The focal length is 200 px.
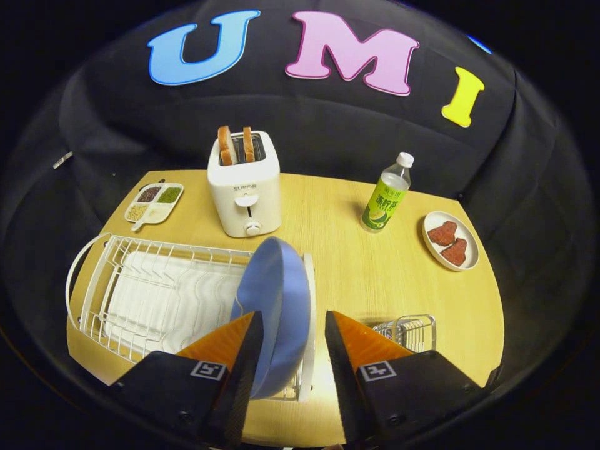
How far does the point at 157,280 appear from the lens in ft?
0.98

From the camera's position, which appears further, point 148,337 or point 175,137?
point 175,137

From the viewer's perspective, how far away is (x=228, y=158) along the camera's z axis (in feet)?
1.03

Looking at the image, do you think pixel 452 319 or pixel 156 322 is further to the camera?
pixel 452 319

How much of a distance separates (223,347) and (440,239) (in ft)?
1.68

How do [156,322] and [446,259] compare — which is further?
[446,259]

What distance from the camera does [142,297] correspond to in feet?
0.89

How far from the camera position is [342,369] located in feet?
0.26

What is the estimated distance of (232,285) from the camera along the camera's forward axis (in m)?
0.32

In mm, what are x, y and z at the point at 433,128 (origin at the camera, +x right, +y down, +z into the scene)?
(427, -363, 484)

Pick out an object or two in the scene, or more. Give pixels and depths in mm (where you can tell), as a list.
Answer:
- white toaster (244, 187): 295 mm
- wooden table (345, 262): 378 mm
- white wire dish rack (145, 294)
- small wire basket (410, 331)
- green-labelled bottle (386, 197): 360 mm
- blue plate (277, 294)

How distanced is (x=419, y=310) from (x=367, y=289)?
4.68 inches

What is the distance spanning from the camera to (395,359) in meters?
0.07

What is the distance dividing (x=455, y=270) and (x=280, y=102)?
0.64 metres

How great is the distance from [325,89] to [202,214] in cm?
46.6

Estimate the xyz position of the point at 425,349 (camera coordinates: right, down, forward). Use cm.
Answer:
(22.7, 25.1, 24.7)

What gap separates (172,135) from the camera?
47.3 centimetres

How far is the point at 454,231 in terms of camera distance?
443 millimetres
